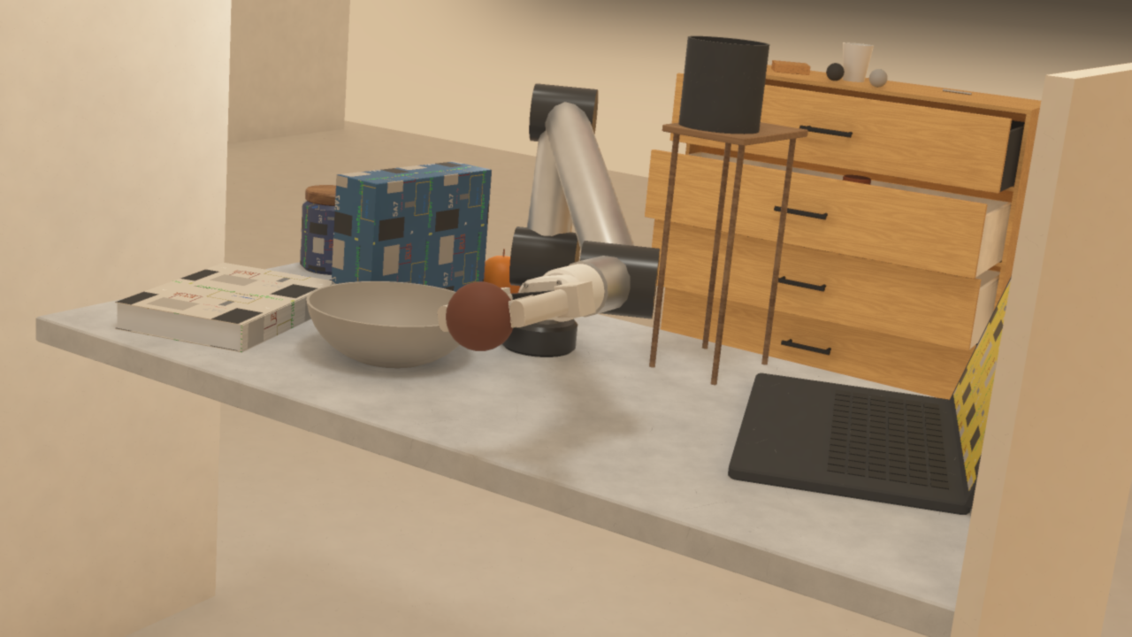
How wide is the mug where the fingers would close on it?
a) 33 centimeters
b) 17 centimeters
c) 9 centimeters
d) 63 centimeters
c
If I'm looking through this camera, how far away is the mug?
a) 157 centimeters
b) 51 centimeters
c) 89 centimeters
a
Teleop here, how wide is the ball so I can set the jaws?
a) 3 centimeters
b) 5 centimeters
b
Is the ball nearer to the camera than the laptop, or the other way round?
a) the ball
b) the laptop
a
